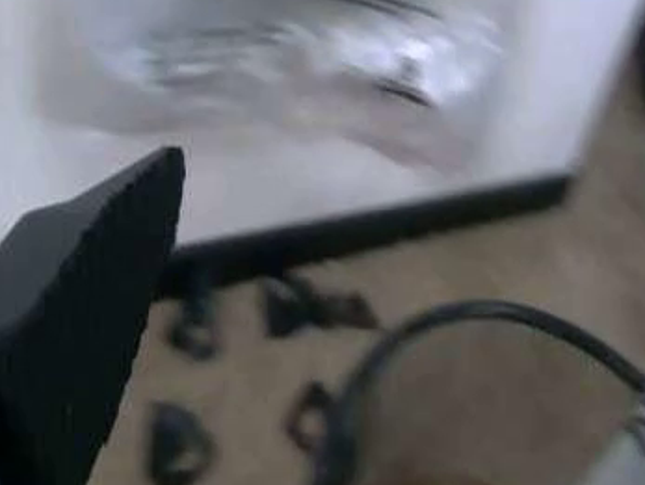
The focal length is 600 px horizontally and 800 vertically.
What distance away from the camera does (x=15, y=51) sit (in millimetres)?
431

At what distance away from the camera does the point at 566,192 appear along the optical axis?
87.9 cm

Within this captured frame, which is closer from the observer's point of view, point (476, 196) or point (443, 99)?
point (443, 99)

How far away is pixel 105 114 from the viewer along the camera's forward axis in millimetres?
418

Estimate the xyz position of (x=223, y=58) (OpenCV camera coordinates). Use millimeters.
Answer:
(-71, -100, 438)

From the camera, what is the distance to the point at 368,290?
0.698 meters

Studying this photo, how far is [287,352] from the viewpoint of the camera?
62.8 centimetres

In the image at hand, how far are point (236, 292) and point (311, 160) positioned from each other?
0.436 feet

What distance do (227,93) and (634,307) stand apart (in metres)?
0.619

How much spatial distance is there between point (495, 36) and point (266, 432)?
0.334m

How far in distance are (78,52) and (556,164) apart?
2.151 feet

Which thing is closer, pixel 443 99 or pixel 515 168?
pixel 443 99

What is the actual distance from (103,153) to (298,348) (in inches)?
9.58

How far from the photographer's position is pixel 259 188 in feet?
1.989

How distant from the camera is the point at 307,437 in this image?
58.3cm

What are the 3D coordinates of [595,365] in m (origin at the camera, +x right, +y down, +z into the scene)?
(0.154, 0.052, 0.335)

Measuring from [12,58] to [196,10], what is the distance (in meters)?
0.134

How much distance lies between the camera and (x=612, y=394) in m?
0.337

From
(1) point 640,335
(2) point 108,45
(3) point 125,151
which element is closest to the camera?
(2) point 108,45

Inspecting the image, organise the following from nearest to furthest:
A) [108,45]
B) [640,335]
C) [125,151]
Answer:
[108,45], [125,151], [640,335]

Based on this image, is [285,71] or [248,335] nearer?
[285,71]

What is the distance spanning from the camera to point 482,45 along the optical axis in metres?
0.443

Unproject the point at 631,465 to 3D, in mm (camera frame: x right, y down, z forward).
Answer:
(130, 71, 252)
